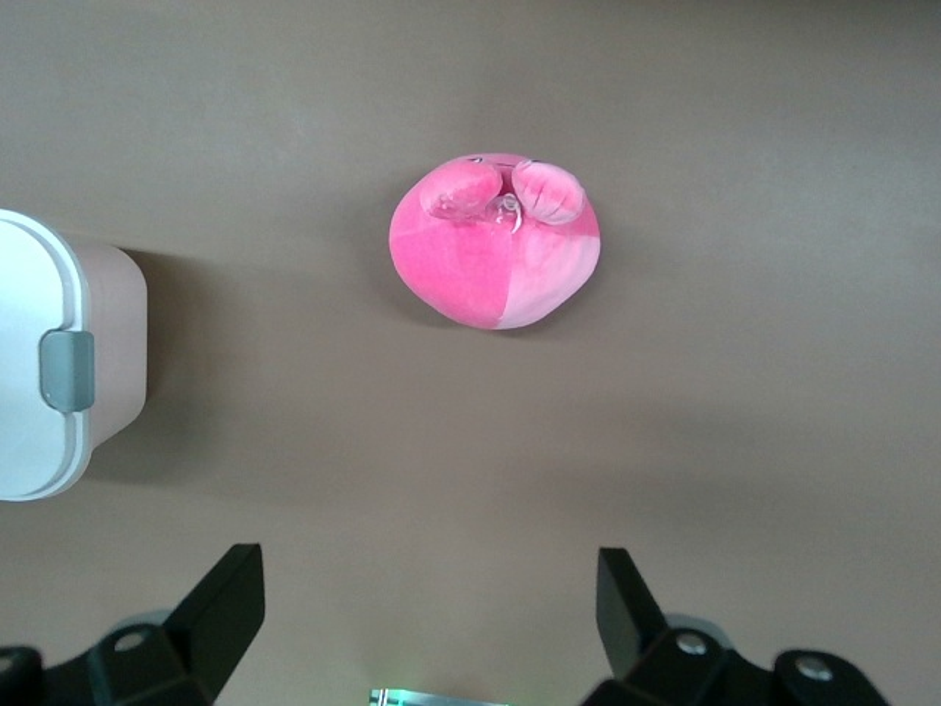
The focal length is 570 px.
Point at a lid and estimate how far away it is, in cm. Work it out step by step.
Pixel: (47, 346)
Opposite edges: (47, 230), (47, 494)
Span in the image = 494 - 230 = 264 px
True span: about 22.0 cm
Depth = focal length * true span / span in the image = 570 * 22.0 / 264 = 47.5 cm
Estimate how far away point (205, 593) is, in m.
0.13
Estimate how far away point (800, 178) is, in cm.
56.3
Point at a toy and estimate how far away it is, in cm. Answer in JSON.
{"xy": [494, 239], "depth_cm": 43.1}
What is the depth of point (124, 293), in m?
0.53
